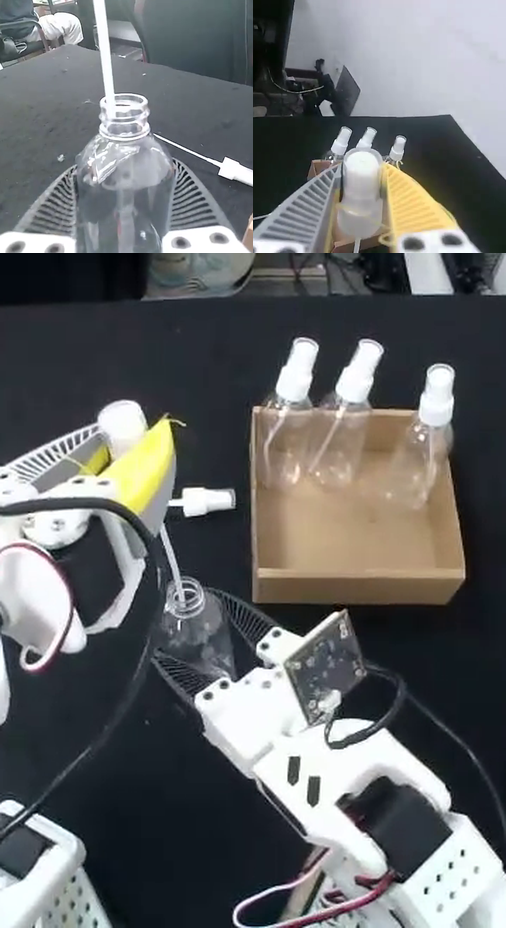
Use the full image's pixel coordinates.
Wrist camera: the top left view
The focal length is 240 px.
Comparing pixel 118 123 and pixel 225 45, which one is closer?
pixel 118 123

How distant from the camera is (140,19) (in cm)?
73.7

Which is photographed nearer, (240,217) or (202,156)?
(240,217)

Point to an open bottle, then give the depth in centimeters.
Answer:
[124,158], 10.0 centimeters

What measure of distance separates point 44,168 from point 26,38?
4.565 ft

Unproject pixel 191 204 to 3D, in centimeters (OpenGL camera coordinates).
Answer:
(2.5, -3.0, -9.3)

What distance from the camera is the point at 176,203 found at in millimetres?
96

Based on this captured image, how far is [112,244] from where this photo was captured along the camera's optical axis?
10.7 cm

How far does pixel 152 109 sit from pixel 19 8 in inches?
52.88

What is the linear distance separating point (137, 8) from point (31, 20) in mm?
965

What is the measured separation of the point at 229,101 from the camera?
0.382 m

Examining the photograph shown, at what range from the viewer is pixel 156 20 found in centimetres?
70.3

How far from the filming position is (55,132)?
1.217ft

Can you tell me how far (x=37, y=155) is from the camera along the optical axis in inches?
13.34

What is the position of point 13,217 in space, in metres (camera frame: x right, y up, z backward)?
(-0.124, -0.099, -0.268)

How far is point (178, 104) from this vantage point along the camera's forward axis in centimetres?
39.0

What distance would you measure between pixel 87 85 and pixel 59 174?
0.723 feet

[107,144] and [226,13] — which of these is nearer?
[107,144]
